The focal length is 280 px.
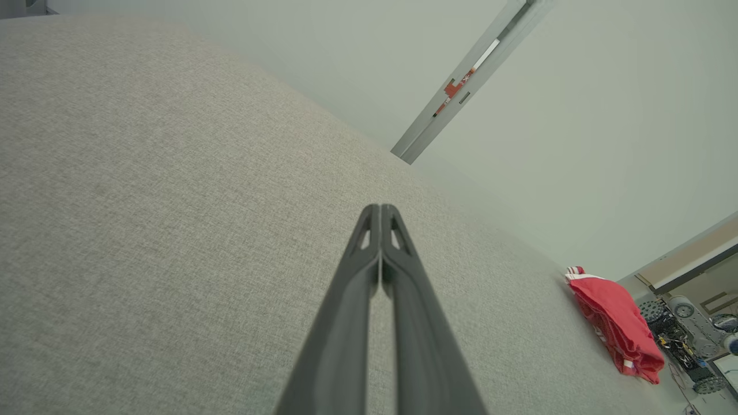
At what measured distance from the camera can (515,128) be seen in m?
0.76

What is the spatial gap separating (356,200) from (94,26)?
1.170 feet

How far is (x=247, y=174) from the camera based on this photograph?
10.18 inches

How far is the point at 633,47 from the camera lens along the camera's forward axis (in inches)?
24.64

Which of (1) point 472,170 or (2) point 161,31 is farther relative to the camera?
(1) point 472,170

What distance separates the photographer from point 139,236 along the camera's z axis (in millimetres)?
177

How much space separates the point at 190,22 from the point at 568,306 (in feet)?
3.36

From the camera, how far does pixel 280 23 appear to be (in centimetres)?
66.6

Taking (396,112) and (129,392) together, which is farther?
(396,112)

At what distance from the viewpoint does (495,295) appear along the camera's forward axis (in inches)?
13.96

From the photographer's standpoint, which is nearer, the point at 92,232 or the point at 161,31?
the point at 92,232

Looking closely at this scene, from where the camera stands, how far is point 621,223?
2.966ft

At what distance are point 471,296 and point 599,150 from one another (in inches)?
29.05

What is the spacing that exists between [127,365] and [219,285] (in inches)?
2.39

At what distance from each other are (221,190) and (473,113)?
688 millimetres

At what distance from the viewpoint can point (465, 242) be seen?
0.40 m

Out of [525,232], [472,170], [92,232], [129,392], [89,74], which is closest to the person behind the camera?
[129,392]

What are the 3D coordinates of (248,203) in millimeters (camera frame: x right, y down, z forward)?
(-102, 4, 238)

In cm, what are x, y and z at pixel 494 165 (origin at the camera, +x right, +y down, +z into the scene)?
(37.2, -9.6, 82.6)

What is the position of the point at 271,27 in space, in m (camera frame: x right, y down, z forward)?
(-0.235, -0.415, 0.672)

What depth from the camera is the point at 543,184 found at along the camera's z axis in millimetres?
848

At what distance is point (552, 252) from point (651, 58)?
2.121ft

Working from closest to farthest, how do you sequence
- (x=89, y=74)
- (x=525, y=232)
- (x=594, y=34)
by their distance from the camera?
(x=89, y=74) < (x=594, y=34) < (x=525, y=232)
